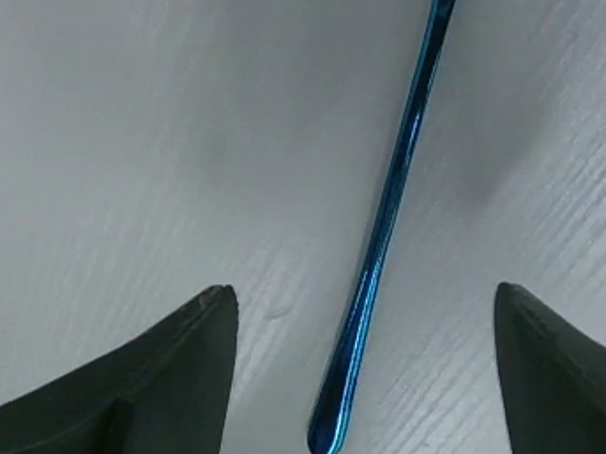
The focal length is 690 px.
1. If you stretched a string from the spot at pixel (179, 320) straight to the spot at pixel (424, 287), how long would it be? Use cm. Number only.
7.6
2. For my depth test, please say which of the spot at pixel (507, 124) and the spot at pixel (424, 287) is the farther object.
spot at pixel (424, 287)
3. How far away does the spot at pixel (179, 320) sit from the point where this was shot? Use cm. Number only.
12.3
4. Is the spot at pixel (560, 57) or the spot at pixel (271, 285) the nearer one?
spot at pixel (560, 57)
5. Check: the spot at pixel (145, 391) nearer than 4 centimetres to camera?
Nope
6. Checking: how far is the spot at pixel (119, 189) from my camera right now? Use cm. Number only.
18.1
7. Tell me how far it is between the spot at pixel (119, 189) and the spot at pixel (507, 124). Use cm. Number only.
9.9
